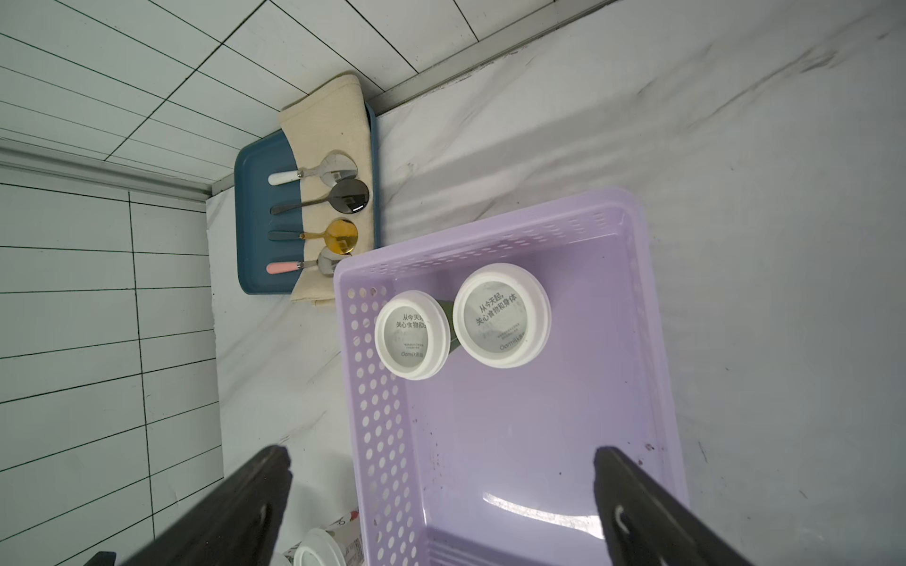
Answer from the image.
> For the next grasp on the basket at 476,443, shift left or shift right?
Right
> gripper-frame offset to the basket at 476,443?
Right: 3.4 cm, down: 18.9 cm, forward: 15.6 cm
